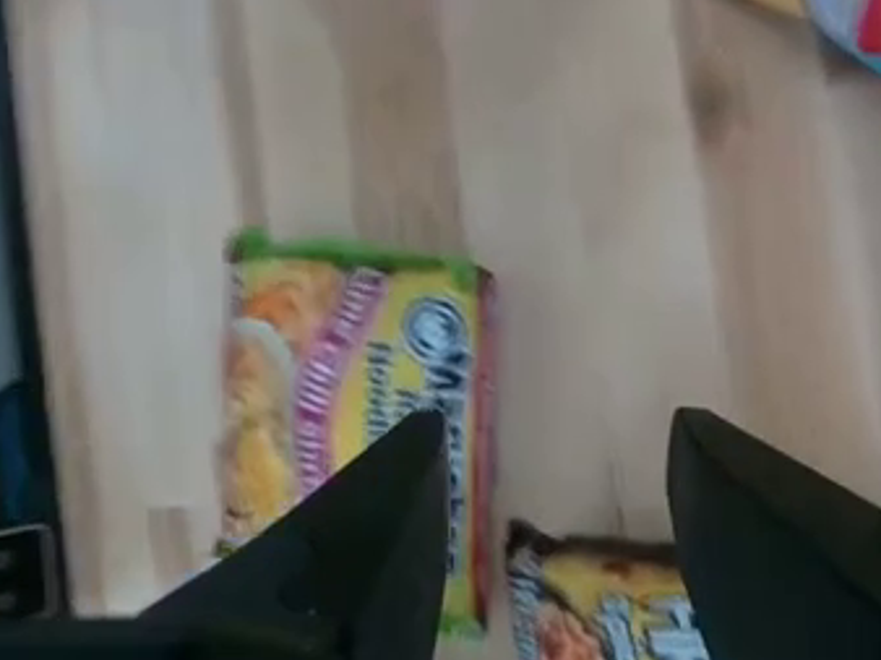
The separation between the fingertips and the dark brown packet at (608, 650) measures 0.162 metres.
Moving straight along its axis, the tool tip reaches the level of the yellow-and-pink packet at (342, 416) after 0.167 metres.
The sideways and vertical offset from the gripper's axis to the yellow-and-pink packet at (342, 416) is 0.061 metres to the left and 0.085 metres down.
